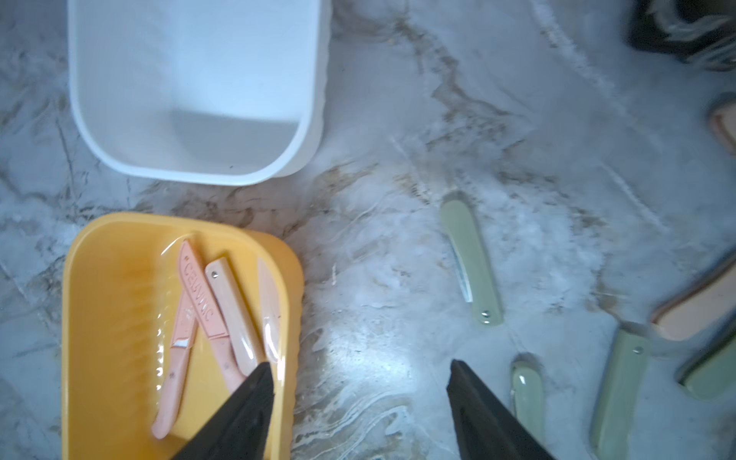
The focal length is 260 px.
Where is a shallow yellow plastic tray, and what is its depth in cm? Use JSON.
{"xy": [107, 319], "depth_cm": 20.6}
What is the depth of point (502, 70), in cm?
19.7
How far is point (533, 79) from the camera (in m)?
0.195
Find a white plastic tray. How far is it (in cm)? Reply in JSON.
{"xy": [179, 79], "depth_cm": 22.7}
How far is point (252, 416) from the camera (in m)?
0.077
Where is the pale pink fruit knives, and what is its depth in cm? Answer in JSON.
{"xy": [197, 294], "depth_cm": 22.5}
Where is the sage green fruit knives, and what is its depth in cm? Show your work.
Position in the image: (471, 263)
Opposite edges: (457, 264), (488, 254)
Apparent size = √((488 − 457)² + (264 − 254)²) = 33 px
True size ≈ 2.4 cm
Depth = focal length × true size / apparent size = 260 × 2.4 / 33 = 18.9 cm
